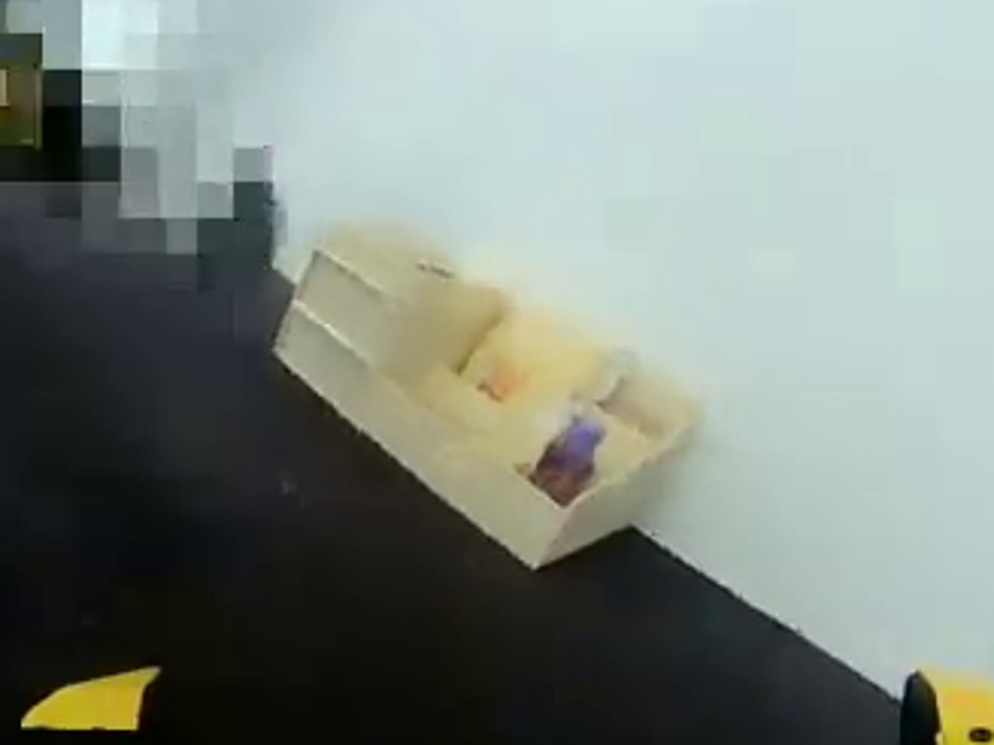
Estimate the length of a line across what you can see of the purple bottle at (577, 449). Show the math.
Real size ≈ 6.8 cm
Edges: (548, 494), (598, 418)
Apparent size = √((598 − 548)² + (494 − 418)²) = 91 px
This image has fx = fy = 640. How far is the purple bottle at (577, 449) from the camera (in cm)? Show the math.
Depth = focal length × real size / apparent size = 640 × 6.8 / 91 = 47.8 cm
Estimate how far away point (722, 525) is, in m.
0.606
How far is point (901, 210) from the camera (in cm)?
52.7
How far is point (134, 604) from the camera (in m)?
0.229
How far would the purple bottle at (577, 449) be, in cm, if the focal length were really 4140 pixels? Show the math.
Depth = focal length × real size / apparent size = 4140 × 6.8 / 91 = 309.4 cm
